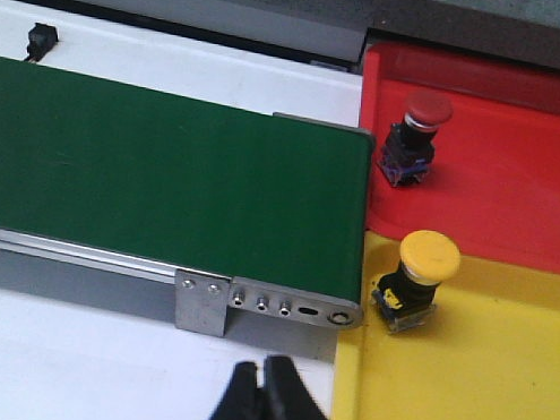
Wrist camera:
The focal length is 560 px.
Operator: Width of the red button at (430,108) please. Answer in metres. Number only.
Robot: 0.035
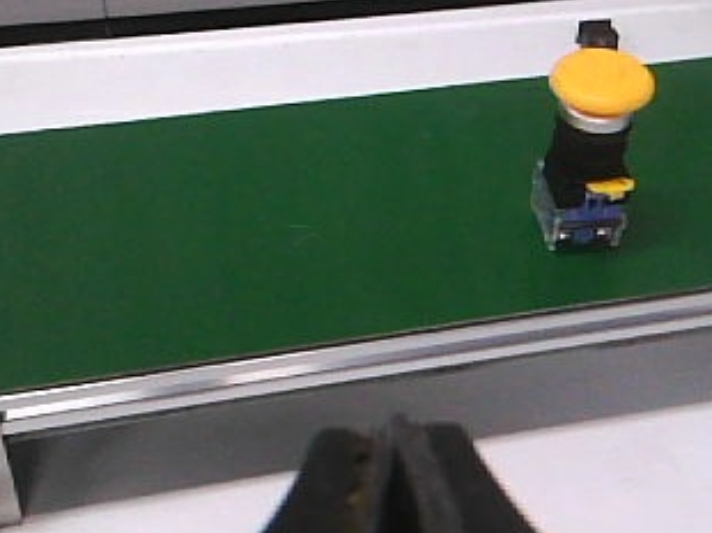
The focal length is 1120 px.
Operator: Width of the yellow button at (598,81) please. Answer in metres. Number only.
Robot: 0.036
